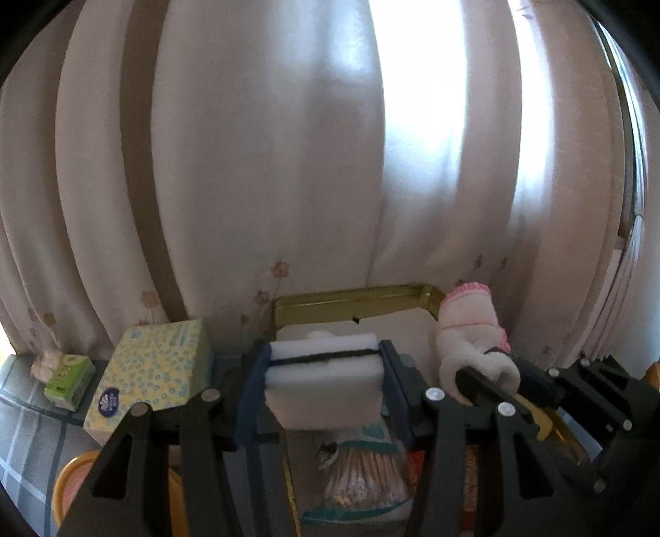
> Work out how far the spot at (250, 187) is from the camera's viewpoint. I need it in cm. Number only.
18.9
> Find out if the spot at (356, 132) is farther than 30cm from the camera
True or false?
false
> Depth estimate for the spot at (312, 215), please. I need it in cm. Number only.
21.6
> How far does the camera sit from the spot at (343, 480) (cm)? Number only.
10.8
